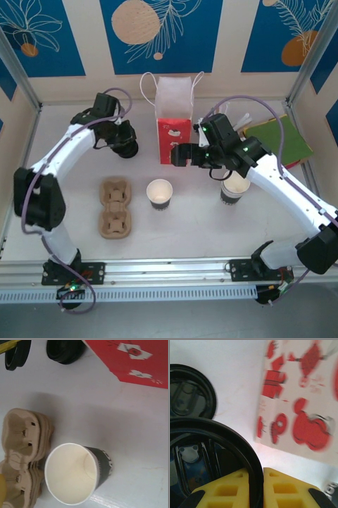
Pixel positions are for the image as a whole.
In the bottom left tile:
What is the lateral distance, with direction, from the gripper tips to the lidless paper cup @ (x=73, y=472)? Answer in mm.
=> Close to 30 millimetres to the left.
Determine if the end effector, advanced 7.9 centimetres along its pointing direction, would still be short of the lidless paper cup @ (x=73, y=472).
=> Yep.
